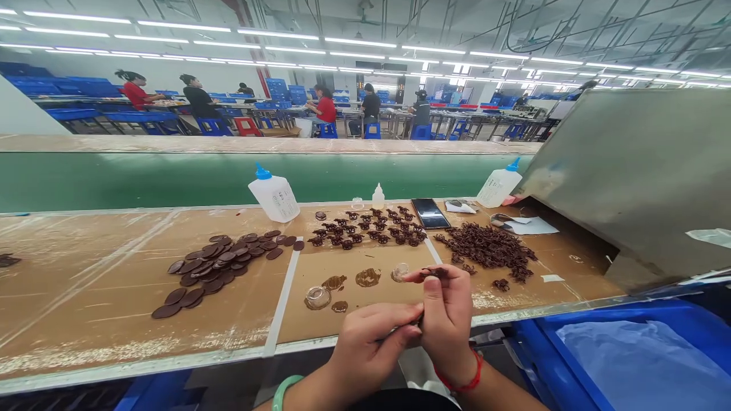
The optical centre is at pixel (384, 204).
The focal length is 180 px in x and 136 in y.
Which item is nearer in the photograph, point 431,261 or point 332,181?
point 431,261

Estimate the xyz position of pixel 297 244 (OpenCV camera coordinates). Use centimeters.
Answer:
(-20.1, 12.2, 41.9)

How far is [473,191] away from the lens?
0.725 metres

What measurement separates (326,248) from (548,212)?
2.333 feet

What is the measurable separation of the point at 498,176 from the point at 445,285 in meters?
0.470

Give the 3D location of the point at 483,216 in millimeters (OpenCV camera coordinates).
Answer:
(297, 47, 543)

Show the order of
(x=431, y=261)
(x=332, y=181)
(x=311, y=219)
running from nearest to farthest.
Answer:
(x=431, y=261)
(x=311, y=219)
(x=332, y=181)

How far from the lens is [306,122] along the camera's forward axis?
128.65 inches

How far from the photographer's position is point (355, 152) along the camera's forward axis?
1048 mm

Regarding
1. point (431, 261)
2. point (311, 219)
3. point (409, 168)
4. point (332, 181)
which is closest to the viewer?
point (431, 261)

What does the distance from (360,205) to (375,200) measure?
0.061m

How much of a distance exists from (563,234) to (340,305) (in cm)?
62.3

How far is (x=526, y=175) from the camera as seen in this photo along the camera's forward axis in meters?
0.565

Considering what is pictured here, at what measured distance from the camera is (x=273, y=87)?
5.255 meters

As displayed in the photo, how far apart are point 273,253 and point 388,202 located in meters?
0.356

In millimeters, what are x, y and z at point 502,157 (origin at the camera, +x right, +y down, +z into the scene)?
(765, -411, 1168)

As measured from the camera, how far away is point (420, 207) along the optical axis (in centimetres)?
56.0

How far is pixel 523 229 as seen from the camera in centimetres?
50.7

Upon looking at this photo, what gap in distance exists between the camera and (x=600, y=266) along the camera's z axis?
0.414 m

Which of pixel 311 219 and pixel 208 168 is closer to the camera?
pixel 311 219

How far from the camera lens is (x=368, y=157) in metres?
0.985

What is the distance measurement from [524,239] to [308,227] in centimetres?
56.8
